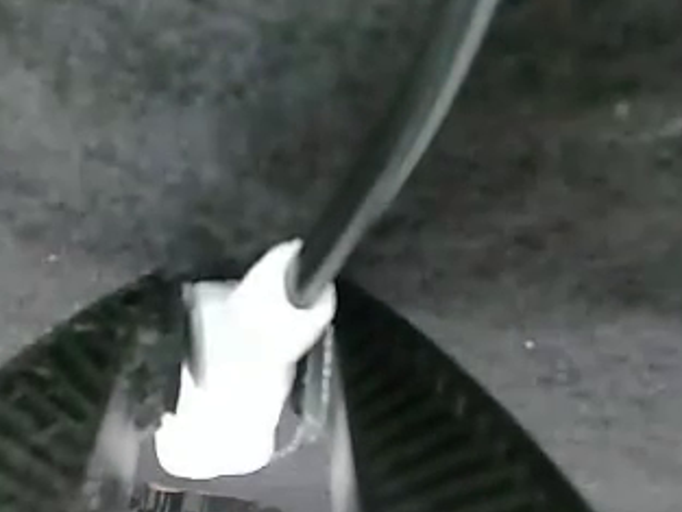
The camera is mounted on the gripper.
- Quick one: depth of the plug at (x=236, y=373)? Report lengths in cm. Digits only.
= 11.9
- Find the distance between point (x=589, y=127) and the camera. Report lengths in cm. Digits only.
= 8.5
- How far does the camera sit from point (x=478, y=500)? Report lengths in cm. Digits only.
= 9.4
- Is point (x=186, y=284) more distant from the camera than 6 centimeters?
= yes
- how far is point (x=393, y=42) from point (x=164, y=273) in real life
Report lengths in cm. Digits only.
= 5.3
